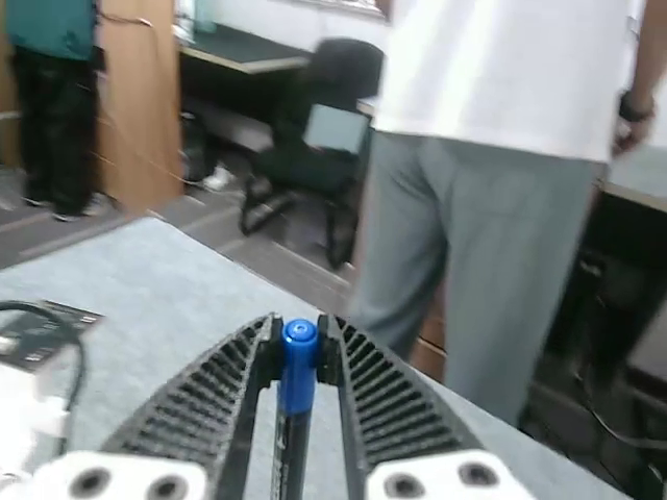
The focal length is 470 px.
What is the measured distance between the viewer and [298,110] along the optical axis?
169.2cm

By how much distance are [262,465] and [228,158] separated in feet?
6.342

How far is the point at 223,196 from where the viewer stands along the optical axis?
201.8 centimetres

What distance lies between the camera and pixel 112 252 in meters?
0.678

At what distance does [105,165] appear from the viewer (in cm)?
180.5

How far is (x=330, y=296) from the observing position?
1.553 metres

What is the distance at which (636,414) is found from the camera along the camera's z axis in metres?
1.344

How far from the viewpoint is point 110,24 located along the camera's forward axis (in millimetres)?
1532

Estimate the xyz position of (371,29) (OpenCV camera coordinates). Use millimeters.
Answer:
(155, -757, 1661)

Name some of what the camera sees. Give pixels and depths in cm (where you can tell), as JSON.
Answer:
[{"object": "black office chair", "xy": [302, 169], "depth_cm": 161.1}, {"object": "wooden partition", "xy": [136, 99], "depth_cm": 169.5}, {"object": "blue plastic pen", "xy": [298, 380]}]

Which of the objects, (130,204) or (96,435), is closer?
(96,435)

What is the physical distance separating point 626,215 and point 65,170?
5.961 ft

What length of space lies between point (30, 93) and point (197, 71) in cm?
64.0

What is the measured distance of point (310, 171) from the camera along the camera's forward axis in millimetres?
1604

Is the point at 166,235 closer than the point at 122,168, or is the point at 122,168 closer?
the point at 166,235

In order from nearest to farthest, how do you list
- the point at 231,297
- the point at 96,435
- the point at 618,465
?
the point at 96,435 < the point at 231,297 < the point at 618,465

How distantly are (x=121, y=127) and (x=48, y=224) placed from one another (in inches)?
17.56

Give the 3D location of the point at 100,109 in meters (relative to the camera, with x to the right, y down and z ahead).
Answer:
(-0.806, -0.483, 1.688)
